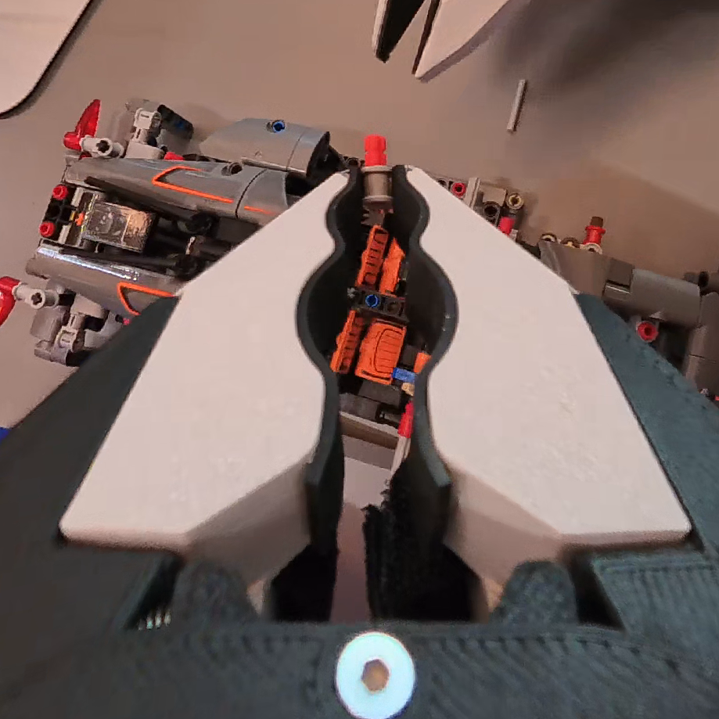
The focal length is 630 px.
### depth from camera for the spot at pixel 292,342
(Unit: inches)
Estimated at 3.5 inches.

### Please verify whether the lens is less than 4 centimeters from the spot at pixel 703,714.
Nope

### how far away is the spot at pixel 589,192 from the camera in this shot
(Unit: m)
0.251 meters from the camera.

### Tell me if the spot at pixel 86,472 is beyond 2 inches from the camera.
Yep

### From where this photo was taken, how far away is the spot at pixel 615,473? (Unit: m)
About 0.072 meters from the camera.

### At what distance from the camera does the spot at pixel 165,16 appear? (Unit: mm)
Estimated at 296 millimeters.

